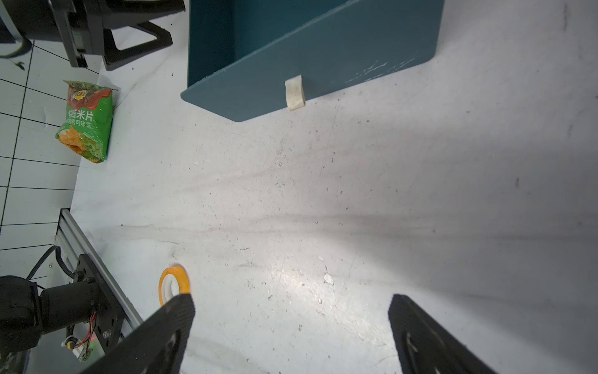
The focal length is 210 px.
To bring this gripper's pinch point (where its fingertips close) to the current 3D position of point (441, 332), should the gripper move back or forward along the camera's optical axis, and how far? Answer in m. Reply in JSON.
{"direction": "back", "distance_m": 0.025}

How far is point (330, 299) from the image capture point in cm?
16.5

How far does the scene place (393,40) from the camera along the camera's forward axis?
0.13 meters

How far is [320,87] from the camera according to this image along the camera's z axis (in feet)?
0.57

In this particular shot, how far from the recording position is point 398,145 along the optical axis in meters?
0.15

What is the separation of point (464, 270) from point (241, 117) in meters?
0.22

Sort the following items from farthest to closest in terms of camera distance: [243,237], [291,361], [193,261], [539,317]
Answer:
[193,261] > [243,237] > [291,361] > [539,317]

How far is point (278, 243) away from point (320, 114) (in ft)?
0.38

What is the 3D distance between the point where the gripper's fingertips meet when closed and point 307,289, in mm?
86

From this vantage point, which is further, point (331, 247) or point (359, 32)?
point (331, 247)

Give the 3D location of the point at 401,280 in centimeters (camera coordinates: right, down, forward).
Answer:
(7.4, 5.9, 14.2)

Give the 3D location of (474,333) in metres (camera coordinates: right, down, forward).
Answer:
(0.106, 0.079, 0.121)

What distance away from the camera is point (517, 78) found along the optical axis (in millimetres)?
121

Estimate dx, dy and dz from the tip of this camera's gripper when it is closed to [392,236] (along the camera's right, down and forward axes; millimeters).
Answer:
(70, -19, 52)

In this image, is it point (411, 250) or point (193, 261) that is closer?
point (411, 250)

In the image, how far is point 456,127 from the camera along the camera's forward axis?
0.439ft

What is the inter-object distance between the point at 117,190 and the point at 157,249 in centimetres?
17.1

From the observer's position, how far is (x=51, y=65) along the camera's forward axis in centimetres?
45.7

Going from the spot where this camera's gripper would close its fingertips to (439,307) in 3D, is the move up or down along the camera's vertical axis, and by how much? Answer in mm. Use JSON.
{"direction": "down", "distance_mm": 19}

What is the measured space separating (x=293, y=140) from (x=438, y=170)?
0.380ft

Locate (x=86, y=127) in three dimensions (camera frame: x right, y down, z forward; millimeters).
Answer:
(-392, -106, 398)

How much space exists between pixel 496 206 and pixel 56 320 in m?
0.54

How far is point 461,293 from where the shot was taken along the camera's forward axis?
0.411ft

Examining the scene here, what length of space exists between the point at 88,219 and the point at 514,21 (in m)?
0.66

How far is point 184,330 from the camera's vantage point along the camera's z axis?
0.294 feet

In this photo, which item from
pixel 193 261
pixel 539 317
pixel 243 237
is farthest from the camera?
pixel 193 261
